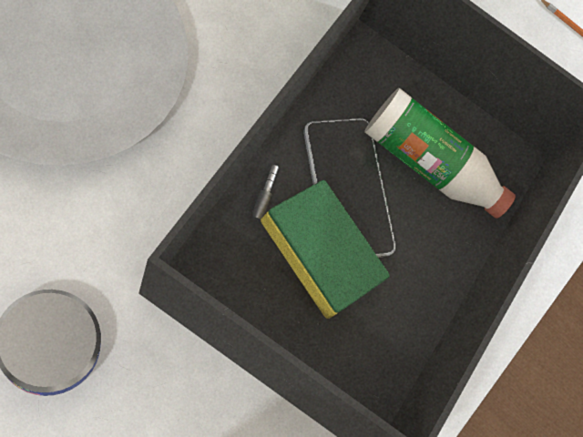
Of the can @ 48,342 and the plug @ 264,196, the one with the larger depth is the plug.
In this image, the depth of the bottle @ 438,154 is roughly 0.79 m.
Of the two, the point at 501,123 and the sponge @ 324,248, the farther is the point at 501,123.
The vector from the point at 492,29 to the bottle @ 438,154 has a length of 0.13 m.
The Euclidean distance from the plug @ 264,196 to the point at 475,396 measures 0.27 m.
